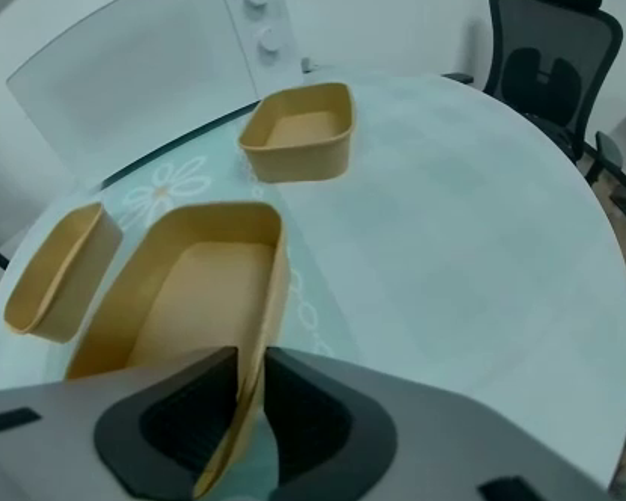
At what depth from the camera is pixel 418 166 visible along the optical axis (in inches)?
8.43

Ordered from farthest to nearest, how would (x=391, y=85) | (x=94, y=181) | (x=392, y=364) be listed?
1. (x=391, y=85)
2. (x=94, y=181)
3. (x=392, y=364)

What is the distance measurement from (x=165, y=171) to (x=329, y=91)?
10.51 inches

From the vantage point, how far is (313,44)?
23.20 inches

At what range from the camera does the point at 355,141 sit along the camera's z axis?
0.254 m

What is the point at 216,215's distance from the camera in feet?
0.503

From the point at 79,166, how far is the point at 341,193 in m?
0.423

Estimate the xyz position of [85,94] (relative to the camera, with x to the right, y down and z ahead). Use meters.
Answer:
(-0.319, -0.235, 0.183)

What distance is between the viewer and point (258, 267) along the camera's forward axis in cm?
15.7

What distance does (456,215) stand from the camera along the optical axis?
176 millimetres

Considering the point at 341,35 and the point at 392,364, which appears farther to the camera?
the point at 341,35

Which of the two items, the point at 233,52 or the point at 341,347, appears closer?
the point at 341,347

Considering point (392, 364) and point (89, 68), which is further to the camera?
point (89, 68)

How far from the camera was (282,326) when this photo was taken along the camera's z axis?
0.138 m

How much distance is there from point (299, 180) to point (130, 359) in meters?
0.213

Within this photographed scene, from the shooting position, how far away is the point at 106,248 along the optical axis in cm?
18.0

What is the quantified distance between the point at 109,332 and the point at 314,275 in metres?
0.152

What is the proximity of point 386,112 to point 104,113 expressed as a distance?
1.389 feet

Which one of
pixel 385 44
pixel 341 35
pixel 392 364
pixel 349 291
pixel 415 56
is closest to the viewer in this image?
pixel 392 364

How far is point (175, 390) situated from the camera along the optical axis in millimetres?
61

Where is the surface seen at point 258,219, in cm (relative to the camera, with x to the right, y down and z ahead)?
(-3.7, -2.1, 15.2)

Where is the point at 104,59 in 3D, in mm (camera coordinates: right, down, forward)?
(-274, -275, 171)

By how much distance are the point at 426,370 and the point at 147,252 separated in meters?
0.197
